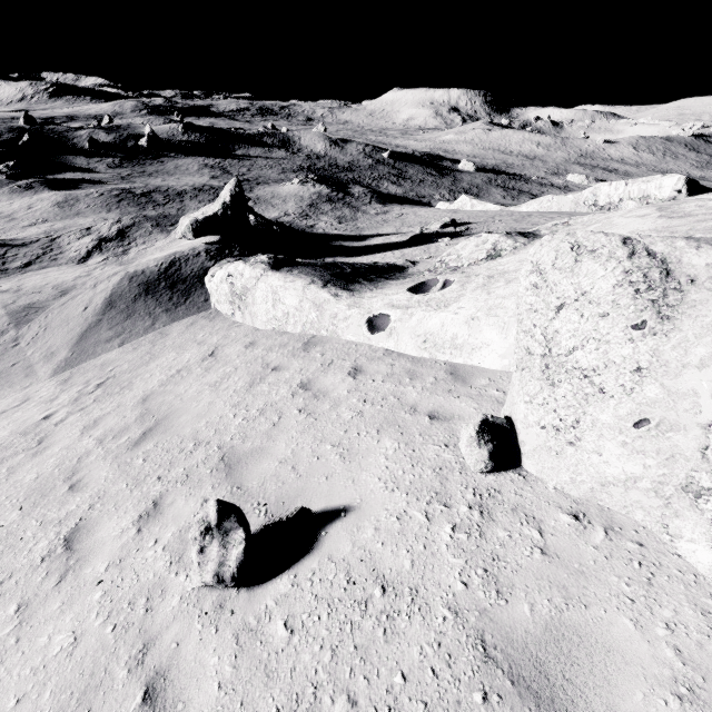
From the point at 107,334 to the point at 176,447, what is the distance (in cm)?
934

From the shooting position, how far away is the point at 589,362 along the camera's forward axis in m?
3.19

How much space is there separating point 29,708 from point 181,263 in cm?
1650

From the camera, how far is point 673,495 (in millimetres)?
2893

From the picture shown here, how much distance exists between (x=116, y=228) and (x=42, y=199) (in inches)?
1013

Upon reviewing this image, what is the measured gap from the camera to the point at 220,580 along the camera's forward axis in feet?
11.3

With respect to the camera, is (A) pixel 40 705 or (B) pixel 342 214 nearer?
(A) pixel 40 705

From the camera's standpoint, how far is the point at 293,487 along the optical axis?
4.66m

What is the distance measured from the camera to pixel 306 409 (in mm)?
6383

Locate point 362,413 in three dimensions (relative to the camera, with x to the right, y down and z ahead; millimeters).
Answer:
(101, 942, 5855)

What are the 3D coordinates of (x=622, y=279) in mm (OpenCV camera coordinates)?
(2253, -644, 3010)

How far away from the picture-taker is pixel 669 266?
2967 mm

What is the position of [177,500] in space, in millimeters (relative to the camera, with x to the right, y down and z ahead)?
(-2512, 2027, 5008)

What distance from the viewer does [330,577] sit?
338cm

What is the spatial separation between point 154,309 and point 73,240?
668 inches

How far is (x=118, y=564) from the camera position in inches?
167

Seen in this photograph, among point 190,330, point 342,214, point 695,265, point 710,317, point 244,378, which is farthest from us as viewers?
point 342,214

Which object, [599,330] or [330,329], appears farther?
[330,329]

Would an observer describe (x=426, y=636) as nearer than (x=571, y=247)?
Yes

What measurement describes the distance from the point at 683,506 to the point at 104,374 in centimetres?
1275

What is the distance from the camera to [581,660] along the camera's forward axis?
240 centimetres

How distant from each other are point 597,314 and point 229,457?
520 centimetres

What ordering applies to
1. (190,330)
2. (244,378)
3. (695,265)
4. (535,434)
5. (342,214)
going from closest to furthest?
(695,265) < (535,434) < (244,378) < (190,330) < (342,214)
